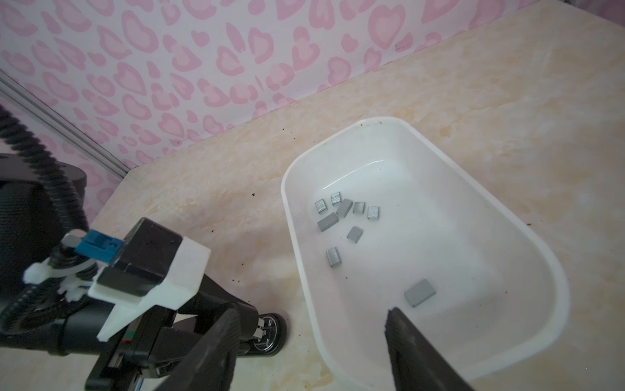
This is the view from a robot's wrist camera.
Input: how far is the hand from the tray located at (554, 281) at the finger tips
A rough figure will do. Tell me briefly.
Output: Roughly 145 millimetres.
